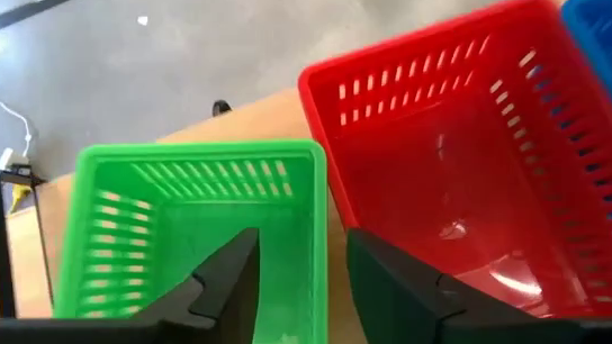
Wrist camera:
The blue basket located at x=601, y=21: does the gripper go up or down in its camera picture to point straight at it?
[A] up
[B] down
[A]
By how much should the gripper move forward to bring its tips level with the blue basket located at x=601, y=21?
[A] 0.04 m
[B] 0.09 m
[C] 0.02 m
[B]
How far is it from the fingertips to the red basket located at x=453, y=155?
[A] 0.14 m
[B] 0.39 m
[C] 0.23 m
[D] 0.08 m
[A]
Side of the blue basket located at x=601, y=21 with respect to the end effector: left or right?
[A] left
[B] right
[B]
